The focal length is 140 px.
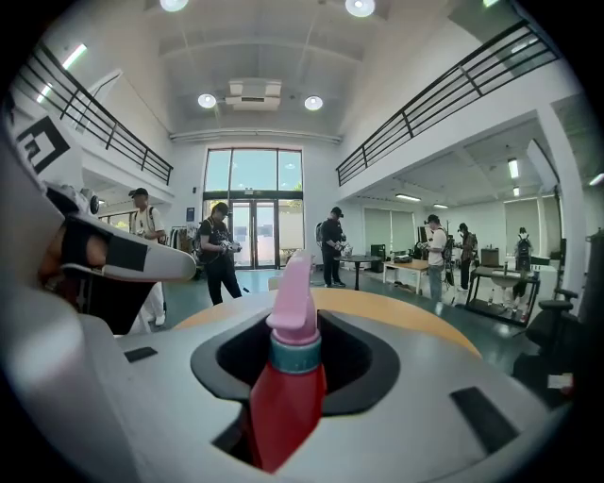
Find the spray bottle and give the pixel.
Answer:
(286, 391)

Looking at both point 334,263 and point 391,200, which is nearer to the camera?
point 334,263

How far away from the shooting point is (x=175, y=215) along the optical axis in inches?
133.55

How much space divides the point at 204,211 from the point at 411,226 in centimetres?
767.0

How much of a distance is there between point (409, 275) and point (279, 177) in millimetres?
4564

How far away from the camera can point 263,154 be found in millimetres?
4119

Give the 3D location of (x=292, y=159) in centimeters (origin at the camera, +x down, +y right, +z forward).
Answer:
(-266.6, -26.6, 429.2)

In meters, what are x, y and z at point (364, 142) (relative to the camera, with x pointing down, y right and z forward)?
(-2.364, 1.551, 2.852)

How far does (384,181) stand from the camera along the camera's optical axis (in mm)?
2679

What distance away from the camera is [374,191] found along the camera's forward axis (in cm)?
367.8

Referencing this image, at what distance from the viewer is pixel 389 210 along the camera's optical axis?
15.884 ft

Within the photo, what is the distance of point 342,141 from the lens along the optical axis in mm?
3891

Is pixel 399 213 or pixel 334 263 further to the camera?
pixel 399 213

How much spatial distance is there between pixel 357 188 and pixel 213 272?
11.442 feet

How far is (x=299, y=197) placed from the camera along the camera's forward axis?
435.6 cm

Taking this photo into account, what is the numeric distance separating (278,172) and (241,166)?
3.962ft

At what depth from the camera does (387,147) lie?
234.4cm

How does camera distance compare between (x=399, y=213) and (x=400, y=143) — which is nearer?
(x=400, y=143)
